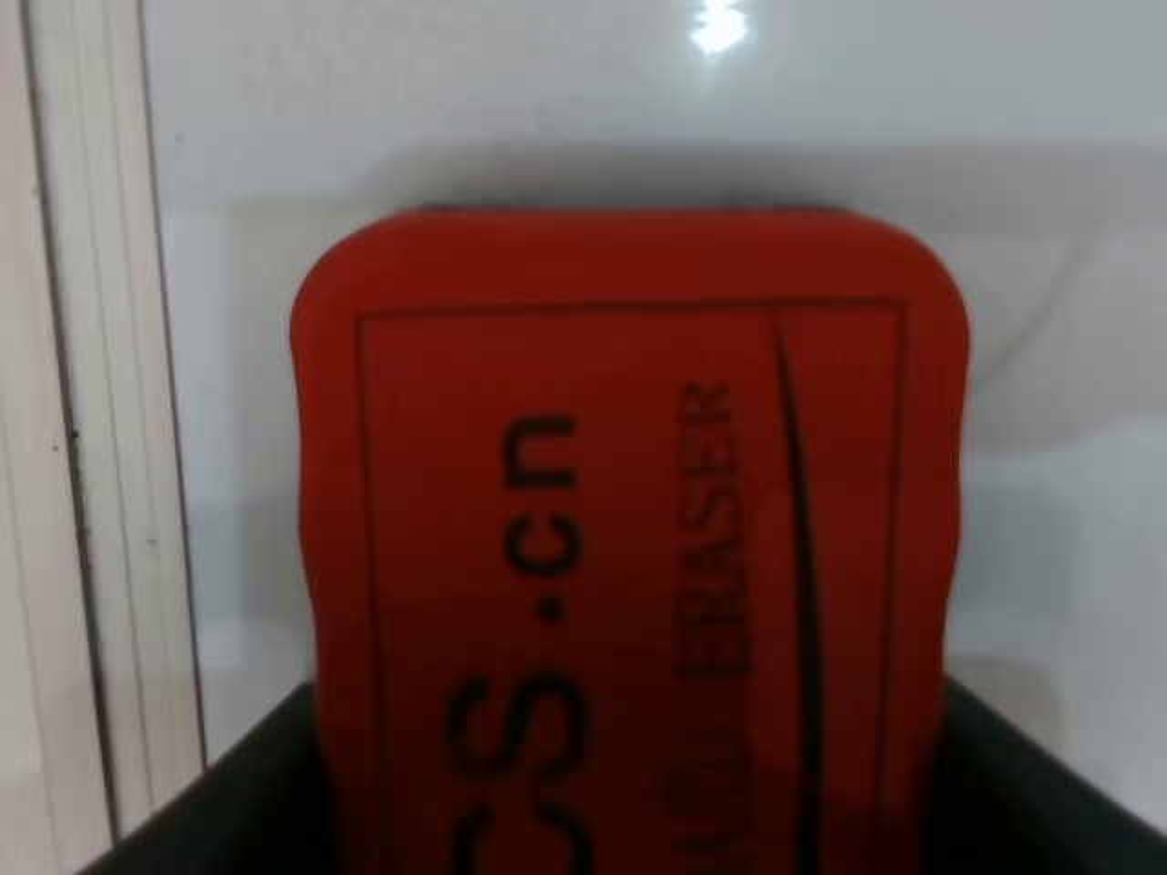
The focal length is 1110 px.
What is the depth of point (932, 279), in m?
0.086
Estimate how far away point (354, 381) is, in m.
0.085
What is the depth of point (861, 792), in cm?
9.1
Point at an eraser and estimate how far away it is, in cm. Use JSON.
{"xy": [631, 547], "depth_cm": 8.7}
